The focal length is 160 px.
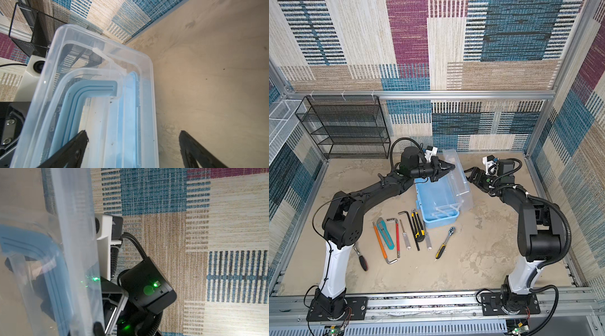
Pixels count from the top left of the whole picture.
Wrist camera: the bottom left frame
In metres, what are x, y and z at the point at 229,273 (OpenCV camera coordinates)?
(0.276, 0.056, 0.624)

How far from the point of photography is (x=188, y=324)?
67.0 centimetres

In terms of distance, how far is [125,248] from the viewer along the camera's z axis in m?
0.58

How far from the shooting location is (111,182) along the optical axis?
20.62 inches

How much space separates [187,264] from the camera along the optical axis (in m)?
0.61

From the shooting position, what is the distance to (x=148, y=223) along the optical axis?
0.57m

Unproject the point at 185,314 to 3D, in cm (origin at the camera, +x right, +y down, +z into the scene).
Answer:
(15.8, 19.6, 65.8)

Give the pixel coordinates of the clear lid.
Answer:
(71, 197)

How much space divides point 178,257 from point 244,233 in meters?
0.19

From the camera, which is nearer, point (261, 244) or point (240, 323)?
point (261, 244)

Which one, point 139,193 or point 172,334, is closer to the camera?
point 139,193

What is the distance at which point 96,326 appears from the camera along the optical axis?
8.7 cm

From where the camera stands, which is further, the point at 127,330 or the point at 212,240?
the point at 212,240

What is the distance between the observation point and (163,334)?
0.68 meters

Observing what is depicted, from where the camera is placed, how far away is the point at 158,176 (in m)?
0.53

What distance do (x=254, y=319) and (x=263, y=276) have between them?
0.449 feet

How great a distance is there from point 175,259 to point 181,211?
0.479ft

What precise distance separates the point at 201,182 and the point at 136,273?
1.317 feet
